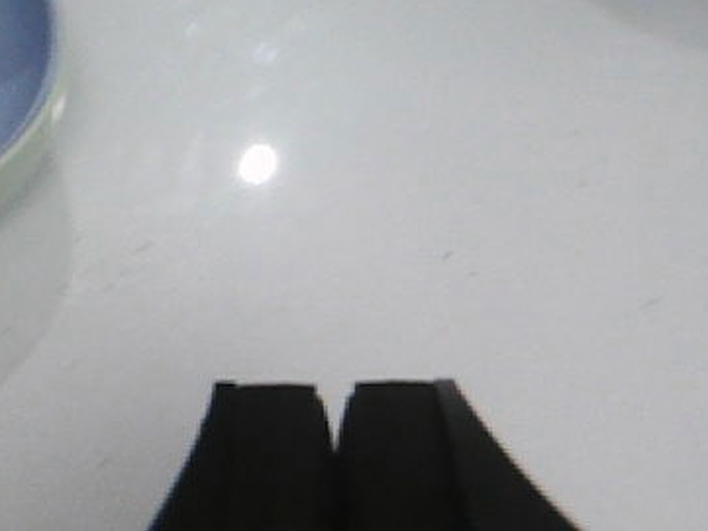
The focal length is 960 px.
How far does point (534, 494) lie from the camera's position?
0.091m

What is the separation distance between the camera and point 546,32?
440mm

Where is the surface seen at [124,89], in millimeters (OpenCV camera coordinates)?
(-98, -76, 407)

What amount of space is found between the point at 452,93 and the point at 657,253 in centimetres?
10.9

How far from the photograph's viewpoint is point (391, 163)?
0.401 m

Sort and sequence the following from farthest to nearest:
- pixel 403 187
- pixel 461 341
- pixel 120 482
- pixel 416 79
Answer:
pixel 416 79, pixel 403 187, pixel 461 341, pixel 120 482

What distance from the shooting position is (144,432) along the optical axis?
0.340 metres

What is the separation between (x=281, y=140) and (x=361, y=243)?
5.9 centimetres

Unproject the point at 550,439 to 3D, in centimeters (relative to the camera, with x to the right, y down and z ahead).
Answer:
(6.9, 6.1, 35.2)

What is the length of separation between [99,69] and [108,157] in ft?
0.152

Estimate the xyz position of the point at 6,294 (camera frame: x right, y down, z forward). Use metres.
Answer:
(-0.130, 0.011, 0.359)

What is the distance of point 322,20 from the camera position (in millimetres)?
433

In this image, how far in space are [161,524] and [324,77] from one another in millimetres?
347

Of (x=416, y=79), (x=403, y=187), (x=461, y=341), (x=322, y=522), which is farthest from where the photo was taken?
(x=416, y=79)

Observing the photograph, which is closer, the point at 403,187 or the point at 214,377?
the point at 214,377

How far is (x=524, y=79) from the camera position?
42.7 cm

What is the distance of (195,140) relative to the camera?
1.304 ft

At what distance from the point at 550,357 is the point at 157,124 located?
0.603ft

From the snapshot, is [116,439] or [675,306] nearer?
[116,439]

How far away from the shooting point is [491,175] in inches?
15.82

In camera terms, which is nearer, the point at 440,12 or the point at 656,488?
the point at 656,488

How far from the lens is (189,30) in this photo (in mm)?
424

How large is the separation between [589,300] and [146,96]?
20.0 cm
